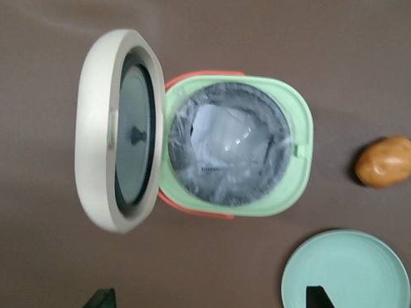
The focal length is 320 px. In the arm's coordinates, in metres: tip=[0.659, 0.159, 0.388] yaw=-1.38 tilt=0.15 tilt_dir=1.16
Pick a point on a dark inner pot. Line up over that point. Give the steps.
Dark inner pot: pixel (227, 152)
Spot straight below the gripper: (249, 211)
Offset right in the image ≈ -0.023 m
Offset up in the image ≈ 0.067 m
Image right, in the arm's axes = (cos(yaw), sin(yaw)) = (cos(-1.38), sin(-1.38)) = (0.190, -0.982)
Image up, in the arm's axes = (-sin(yaw), cos(yaw)) = (0.982, 0.190)
Move = offset right × image right + offset up × image up = -0.023 × (0.190, -0.982) + 0.067 × (0.982, 0.190) = (0.061, 0.035) m
Goal = tip + move = (0.659, 0.159) + (0.061, 0.035) = (0.720, 0.194) m
Distance to move = √(0.061² + 0.035²) = 0.070 m
Lined up before the move (within 0.02 m)? 0.070 ≥ 0.02, so no
